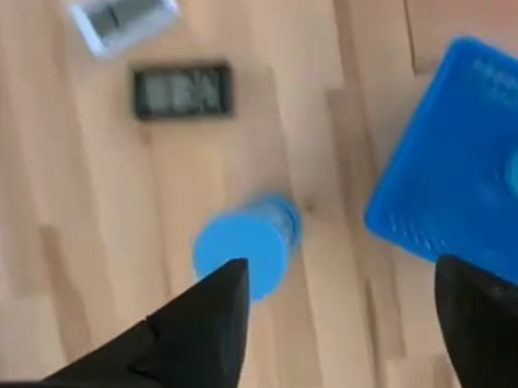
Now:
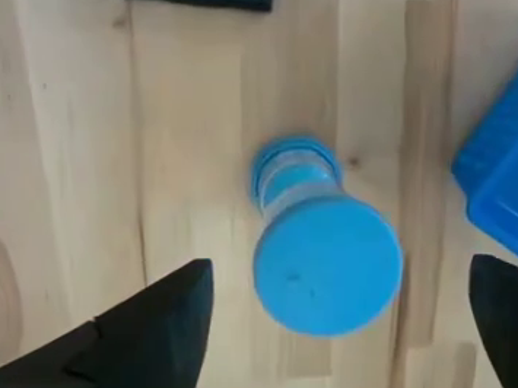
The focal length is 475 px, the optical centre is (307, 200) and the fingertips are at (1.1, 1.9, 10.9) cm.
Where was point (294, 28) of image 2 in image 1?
[252, 125]
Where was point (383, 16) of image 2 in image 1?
[311, 105]
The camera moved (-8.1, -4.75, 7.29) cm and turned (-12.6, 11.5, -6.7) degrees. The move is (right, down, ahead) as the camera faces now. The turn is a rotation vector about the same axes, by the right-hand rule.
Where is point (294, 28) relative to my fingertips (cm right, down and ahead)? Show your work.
Same point in image 1: (252, 125)
Lens distortion: small
Corrected for the turn = (252, 125) rotated by (12.6, -11.5, 6.7) degrees = (161, -7)
Disparity in x = 161 − 294 = -133 px
Pixels from centre = 161 − 307 = -146 px
Depth = (focal length × move right − pixels from centre × move ahead) / disparity = (475 × (-8.1) − (-146) × 7.29) / (-133) = (-3847.5 − (-1064.34)) / (-133) = -2783.16 / (-133) = 20.9 cm
Right of the camera = (x − centre x) × depth / focal length = (294 − 307) × 20.9 / 475 = -0.6 cm
Down from the camera = (y − centre y) × depth / focal length = (28 − 200) × 20.9 / 475 = -7.6 cm
Offset = (right, down, depth) − fingertips = (-0.6, -7.6, 20.9) − (1.1, 1.9, 10.9) = (-1.7, -9.5, 10.0) cm
Between the fingers? no
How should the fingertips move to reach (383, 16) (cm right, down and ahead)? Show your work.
Same point in image 1: (311, 105)
Lens distortion: small
Corrected for the turn = (311, 105) rotated by (12.6, -11.5, 6.7) degrees = (230, -18)
Disparity in x = 230 − 383 = -153 px
Pixels from centre = 230 − 307 = -77 px
Depth = (focal length × move right − pixels from centre × move ahead) / disparity = (475 × (-8.1) − (-77) × 7.29) / (-153) = (-3847.5 − (-561.33)) / (-153) = -3286.17 / (-153) = 21.5 cm
Right of the camera = (x − centre x) × depth / focal length = (383 − 307) × 21.5 / 475 = 3.4 cm
Down from the camera = (y − centre y) × depth / focal length = (16 − 200) × 21.5 / 475 = -8.3 cm
Offset = (right, down, depth) − fingertips = (3.4, -8.3, 21.5) − (1.1, 1.9, 10.9) = (2.3, -10.2, 10.6) cm
Between the fingers? no
